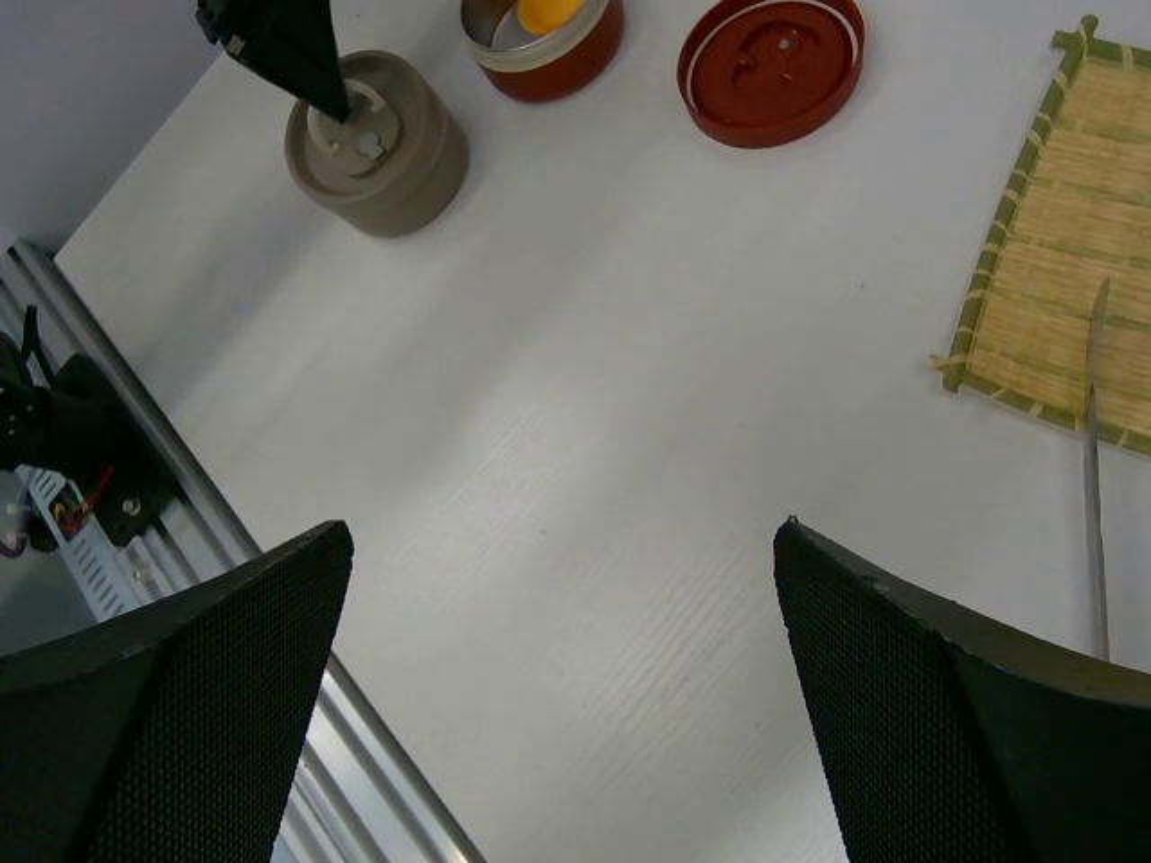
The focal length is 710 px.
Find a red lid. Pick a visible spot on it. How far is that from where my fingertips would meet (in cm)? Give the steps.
Where the fingertips would meet: pixel (557, 533), depth ≈ 14.9 cm
Red lid: pixel (768, 67), depth ≈ 45.9 cm
Ahead = object depth - fingertip depth = 45.9 - 14.9 = 31.0 cm
Right of the fingertips ≈ 13.1 cm
Down from the fingertips ≈ -26.3 cm
Straight-line distance = √(ahead² + right² + down²) = √(31.0² + 13.1² + (-26.3)²) = 42.7 cm
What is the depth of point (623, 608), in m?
0.41
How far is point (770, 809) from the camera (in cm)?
35.1
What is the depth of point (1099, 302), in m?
0.35
